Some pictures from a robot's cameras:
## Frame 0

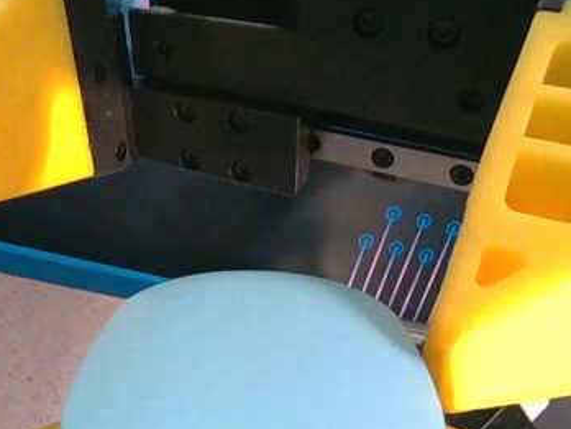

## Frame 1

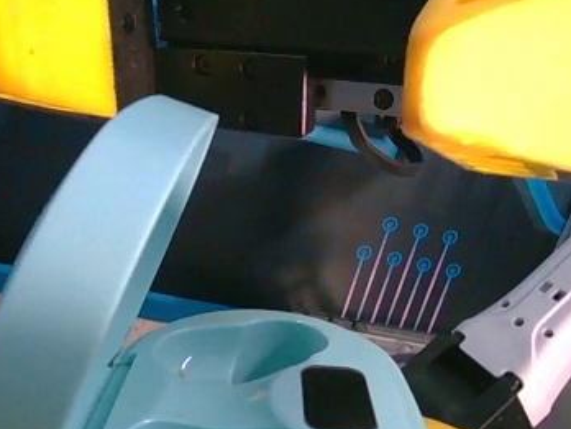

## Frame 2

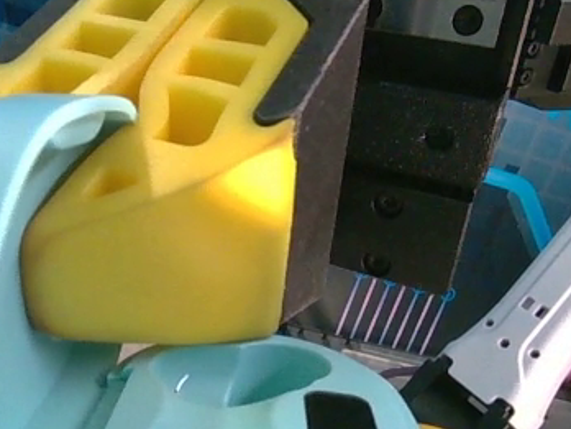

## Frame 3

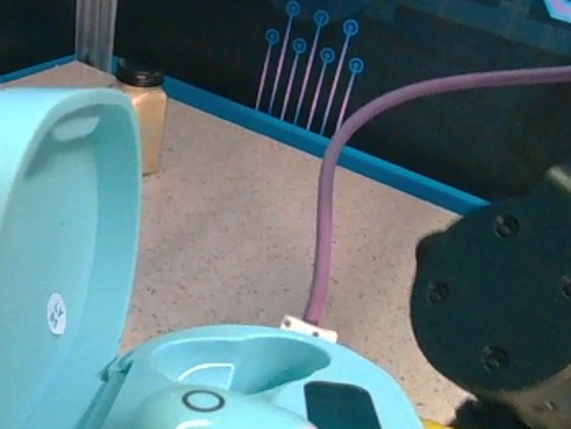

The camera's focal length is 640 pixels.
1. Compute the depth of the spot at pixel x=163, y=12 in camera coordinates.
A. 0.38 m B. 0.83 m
B
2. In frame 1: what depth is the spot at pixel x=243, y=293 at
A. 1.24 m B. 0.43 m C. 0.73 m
C
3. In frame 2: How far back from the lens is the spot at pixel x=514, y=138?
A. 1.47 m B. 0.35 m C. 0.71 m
C
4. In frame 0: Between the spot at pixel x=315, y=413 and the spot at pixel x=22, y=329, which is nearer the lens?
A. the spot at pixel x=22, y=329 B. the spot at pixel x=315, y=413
B
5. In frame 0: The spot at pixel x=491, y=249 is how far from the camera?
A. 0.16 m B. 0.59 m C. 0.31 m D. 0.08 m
D
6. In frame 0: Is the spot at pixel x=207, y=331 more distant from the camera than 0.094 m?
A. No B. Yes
A
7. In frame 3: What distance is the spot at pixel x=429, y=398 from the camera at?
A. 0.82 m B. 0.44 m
B
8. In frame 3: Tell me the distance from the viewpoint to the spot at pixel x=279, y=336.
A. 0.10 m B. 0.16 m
A
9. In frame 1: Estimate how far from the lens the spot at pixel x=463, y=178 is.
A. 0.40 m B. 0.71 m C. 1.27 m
B
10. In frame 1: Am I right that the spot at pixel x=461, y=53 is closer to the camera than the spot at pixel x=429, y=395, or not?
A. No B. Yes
B
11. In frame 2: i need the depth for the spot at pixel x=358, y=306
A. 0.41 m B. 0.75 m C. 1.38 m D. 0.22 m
B
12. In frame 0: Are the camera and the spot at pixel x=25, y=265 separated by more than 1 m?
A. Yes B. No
B
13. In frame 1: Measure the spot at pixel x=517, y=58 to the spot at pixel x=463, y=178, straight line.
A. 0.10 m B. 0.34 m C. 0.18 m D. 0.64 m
D
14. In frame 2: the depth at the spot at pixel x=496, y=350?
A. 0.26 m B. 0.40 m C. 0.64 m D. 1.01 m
B
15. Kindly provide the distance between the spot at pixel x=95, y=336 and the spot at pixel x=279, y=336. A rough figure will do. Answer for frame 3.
0.03 m
